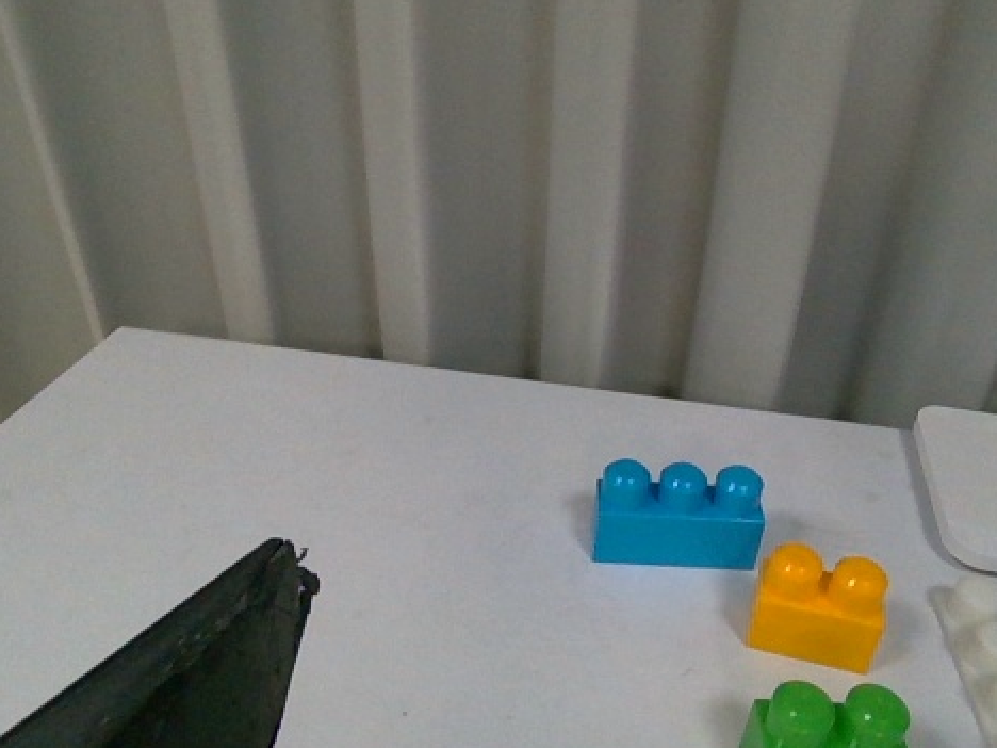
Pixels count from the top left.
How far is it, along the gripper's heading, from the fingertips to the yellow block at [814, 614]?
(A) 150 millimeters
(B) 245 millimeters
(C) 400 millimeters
(B) 245 millimeters
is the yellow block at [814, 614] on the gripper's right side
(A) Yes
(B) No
(A) Yes
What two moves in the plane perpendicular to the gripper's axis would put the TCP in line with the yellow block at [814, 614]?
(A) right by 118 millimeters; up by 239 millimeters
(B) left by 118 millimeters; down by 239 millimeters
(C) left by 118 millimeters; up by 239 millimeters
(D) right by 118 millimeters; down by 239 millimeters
(D) right by 118 millimeters; down by 239 millimeters
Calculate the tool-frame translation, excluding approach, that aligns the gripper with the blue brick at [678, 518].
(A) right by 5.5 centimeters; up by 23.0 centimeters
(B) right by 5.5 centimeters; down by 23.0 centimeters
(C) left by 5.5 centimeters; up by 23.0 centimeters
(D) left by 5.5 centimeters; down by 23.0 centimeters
(B) right by 5.5 centimeters; down by 23.0 centimeters
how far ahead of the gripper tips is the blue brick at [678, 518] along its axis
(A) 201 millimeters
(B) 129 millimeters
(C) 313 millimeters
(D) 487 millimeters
(C) 313 millimeters
